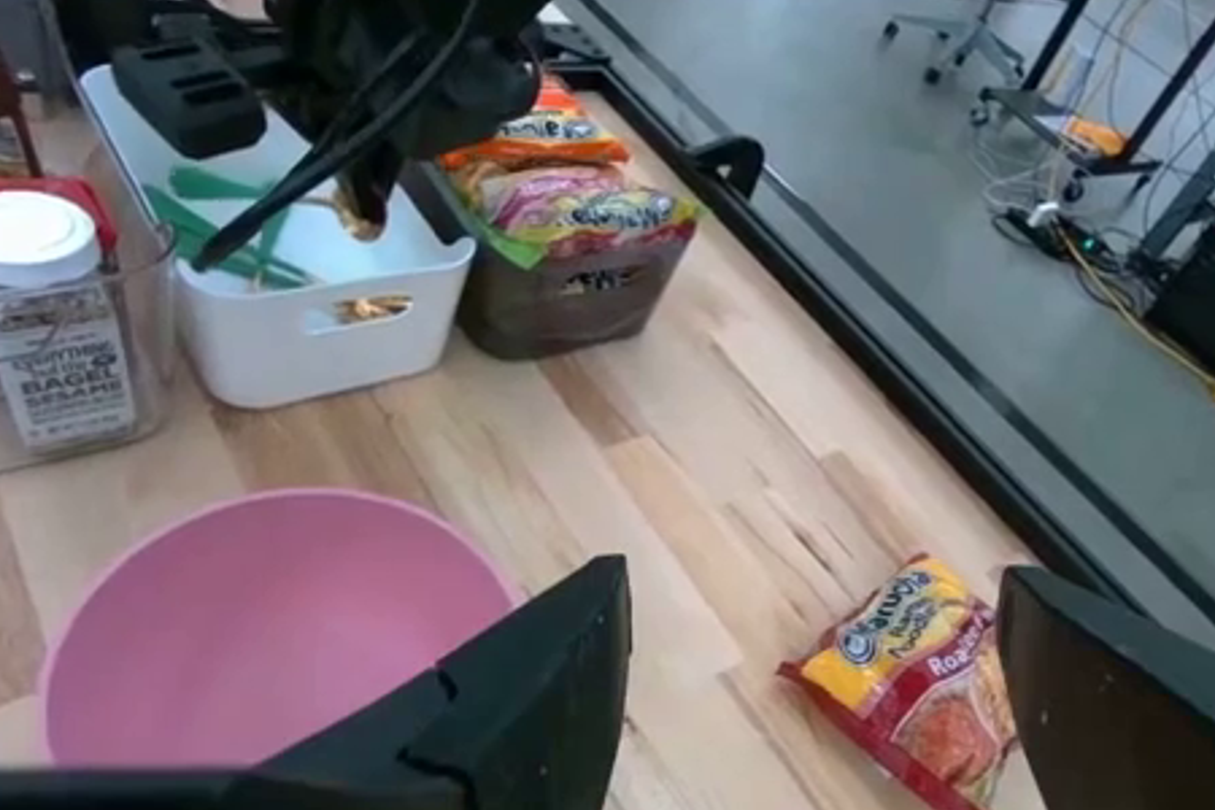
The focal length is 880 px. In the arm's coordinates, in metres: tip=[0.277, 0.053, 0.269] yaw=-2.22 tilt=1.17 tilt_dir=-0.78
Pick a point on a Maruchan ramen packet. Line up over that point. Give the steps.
Maruchan ramen packet: at (903, 679)
Where the gripper would land: below the picture
Error right in the picture ≈ 0.151 m
Error up in the picture ≈ 0.160 m
Picture right, in the arm's axes = (cos(yaw), sin(yaw)) = (cos(-2.22), sin(-2.22)) = (-0.605, -0.797)
Picture up, in the arm's axes = (-sin(yaw), cos(yaw)) = (0.797, -0.605)
Move = error right × picture right + error up × picture up = 0.151 × (-0.605, -0.797) + 0.160 × (0.797, -0.605) = (0.036, -0.217) m
Goal = tip + move = (0.277, 0.053) + (0.036, -0.217) = (0.313, -0.164) m
Length of the move = √(0.036² + (-0.217)²) = 0.220 m
Lined up before moving (within 0.02 m)? 0.220 ≥ 0.02, so no
